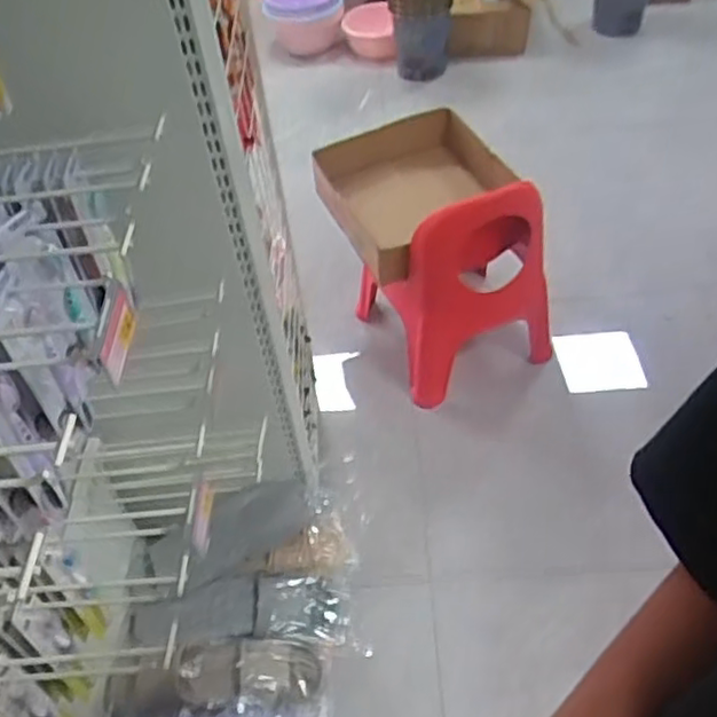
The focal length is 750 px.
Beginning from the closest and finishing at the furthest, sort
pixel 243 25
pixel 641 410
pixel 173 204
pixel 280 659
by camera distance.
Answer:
pixel 173 204, pixel 243 25, pixel 280 659, pixel 641 410

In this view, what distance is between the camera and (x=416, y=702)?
58.41 inches

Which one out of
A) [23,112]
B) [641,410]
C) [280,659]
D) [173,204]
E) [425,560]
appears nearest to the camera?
[23,112]

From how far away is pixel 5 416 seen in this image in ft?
2.101

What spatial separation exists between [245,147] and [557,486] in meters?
1.071

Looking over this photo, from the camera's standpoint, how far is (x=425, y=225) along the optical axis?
162.7 cm

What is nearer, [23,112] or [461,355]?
[23,112]

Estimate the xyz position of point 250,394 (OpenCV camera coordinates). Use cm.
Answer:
(-18.0, 6.0, 124.6)

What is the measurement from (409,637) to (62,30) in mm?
1244

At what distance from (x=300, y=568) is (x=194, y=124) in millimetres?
844

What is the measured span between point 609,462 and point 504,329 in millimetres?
397

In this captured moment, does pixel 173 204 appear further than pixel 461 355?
No

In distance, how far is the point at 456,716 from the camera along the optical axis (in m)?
1.483

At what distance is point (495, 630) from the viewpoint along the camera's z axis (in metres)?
1.564

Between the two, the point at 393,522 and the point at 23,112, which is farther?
the point at 393,522

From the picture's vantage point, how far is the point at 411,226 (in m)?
1.700

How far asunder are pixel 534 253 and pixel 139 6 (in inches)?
48.04

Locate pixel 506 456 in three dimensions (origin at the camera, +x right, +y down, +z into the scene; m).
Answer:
(0.350, 0.231, 1.768)

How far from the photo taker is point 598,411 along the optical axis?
1829 millimetres

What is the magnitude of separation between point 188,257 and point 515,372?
109.0cm

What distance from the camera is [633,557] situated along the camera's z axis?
1579 mm

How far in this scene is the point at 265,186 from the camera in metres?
1.236

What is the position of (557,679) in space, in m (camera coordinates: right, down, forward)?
(0.404, 0.653, 1.523)
